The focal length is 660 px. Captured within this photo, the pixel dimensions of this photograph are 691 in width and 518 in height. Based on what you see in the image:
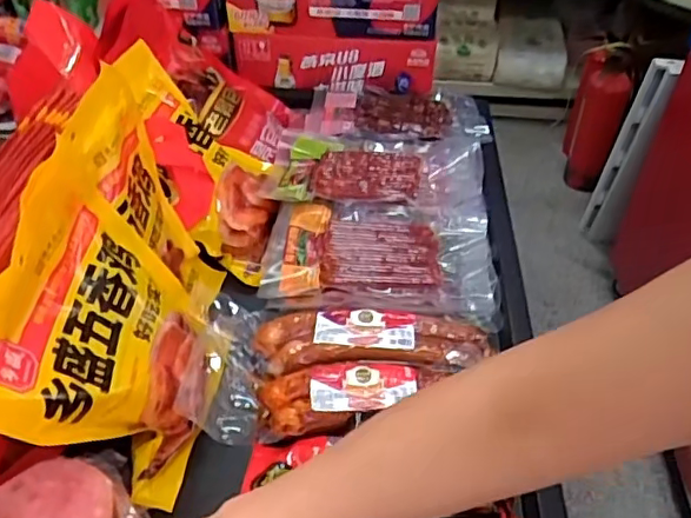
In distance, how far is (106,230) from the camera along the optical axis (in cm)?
61.2

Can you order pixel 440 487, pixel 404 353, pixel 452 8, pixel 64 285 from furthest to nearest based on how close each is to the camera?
1. pixel 452 8
2. pixel 404 353
3. pixel 64 285
4. pixel 440 487

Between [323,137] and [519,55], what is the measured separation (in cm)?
152.5

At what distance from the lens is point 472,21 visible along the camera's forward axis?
7.952ft

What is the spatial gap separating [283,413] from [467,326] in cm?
23.2

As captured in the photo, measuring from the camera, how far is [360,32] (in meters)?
0.982

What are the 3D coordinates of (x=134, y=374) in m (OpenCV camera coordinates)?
(-0.183, 0.101, 0.587)

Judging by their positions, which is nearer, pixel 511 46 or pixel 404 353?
pixel 404 353

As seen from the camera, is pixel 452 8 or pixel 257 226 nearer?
pixel 257 226

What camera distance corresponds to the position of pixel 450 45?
90.43 inches

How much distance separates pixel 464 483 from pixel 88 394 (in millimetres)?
318

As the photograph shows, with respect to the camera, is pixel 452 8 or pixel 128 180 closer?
pixel 128 180

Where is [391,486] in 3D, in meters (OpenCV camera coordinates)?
(0.026, 0.131, 0.379)

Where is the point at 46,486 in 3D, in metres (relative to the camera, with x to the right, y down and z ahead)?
(-0.240, 0.183, 0.547)

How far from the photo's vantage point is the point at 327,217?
2.709ft

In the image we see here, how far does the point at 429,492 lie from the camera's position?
37.4cm

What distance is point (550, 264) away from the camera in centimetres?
196.4

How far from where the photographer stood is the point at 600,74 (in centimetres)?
204.3

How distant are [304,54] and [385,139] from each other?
0.214 metres

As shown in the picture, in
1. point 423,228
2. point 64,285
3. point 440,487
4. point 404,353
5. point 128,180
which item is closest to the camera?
point 440,487

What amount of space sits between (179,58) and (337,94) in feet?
0.786

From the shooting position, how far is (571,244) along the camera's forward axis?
77.23 inches

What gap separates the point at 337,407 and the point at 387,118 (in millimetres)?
469
